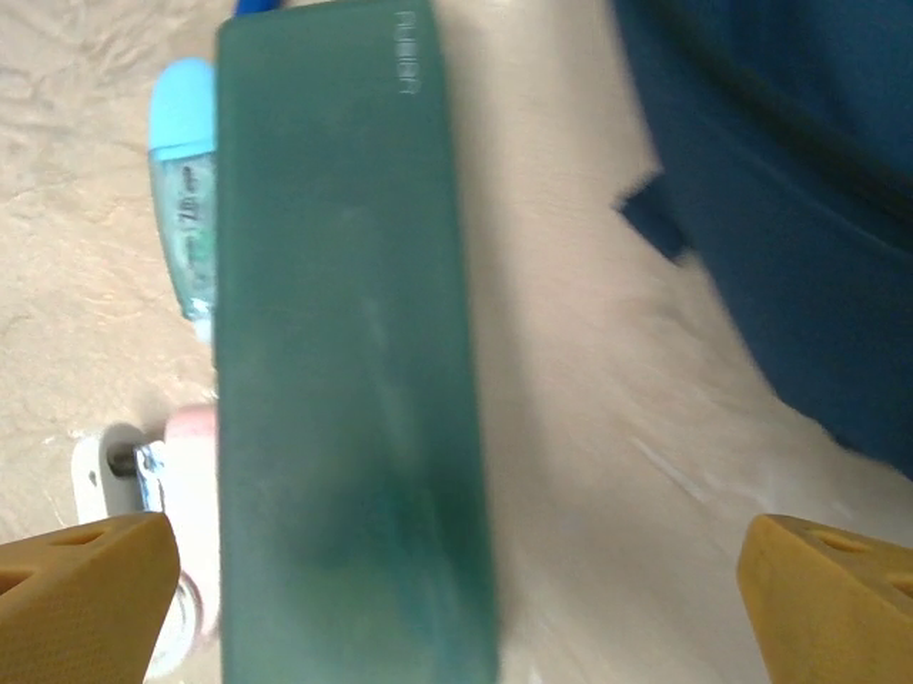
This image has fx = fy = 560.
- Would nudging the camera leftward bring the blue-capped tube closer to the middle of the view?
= yes
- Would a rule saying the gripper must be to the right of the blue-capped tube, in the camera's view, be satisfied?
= yes
